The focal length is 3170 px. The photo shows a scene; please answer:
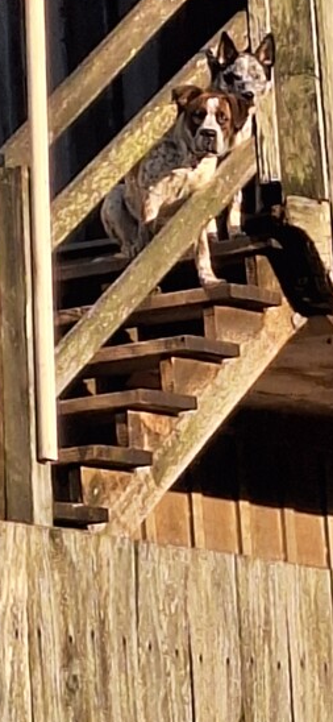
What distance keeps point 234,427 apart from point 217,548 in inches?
23.4

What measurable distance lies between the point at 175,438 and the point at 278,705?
1.55 meters

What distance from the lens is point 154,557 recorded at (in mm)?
8552

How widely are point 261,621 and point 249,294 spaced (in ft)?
6.18

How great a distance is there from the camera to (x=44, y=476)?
856 centimetres

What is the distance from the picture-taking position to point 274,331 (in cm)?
1077

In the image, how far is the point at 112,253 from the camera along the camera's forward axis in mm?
12051

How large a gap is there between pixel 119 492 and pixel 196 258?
3.33 ft

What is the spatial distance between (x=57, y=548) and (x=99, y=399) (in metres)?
2.27

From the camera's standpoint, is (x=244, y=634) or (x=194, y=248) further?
(x=194, y=248)

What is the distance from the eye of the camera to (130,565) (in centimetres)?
846

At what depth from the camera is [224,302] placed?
10622mm

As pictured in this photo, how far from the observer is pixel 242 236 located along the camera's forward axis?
35.5ft

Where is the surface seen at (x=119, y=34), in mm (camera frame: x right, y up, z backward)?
(-157, 1077, -10450)

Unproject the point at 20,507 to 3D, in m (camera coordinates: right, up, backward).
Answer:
(-0.39, -0.39, -8.54)

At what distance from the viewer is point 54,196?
10.9 m

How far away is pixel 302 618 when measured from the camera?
9.21 metres

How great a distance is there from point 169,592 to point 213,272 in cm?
246

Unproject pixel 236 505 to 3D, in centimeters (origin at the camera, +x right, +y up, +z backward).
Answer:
(30, -61, -1344)
